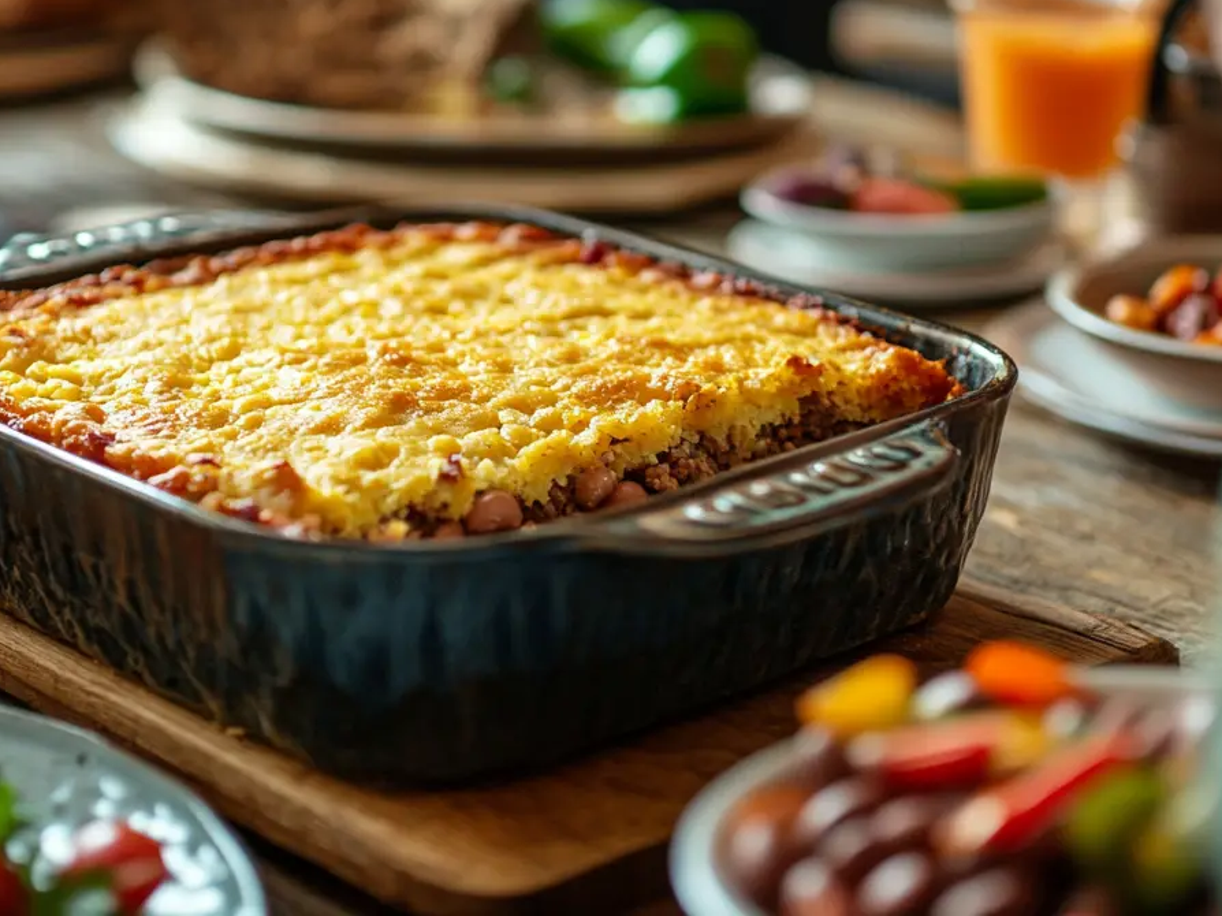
Q: Any idea how far the small white bowl at x=909, y=233 is from the golden cornbread crust at x=417, y=375, in centimeters?
A: The Euclidean distance from the small white bowl at x=909, y=233 to the golden cornbread crust at x=417, y=375 measures 31.8 centimeters.
Q: Please determine how far apart the white plate at x=487, y=131 and the ceramic plate at x=431, y=179 are. Answer in centimeters.
A: Between the white plate at x=487, y=131 and the ceramic plate at x=431, y=179, the distance is 3.0 centimeters.
Q: Seen from the camera, which is farther off, point x=449, y=413 or the stacked plate at x=477, y=137?
A: Comparing point x=449, y=413 with the stacked plate at x=477, y=137, the object at greater depth is the stacked plate at x=477, y=137.
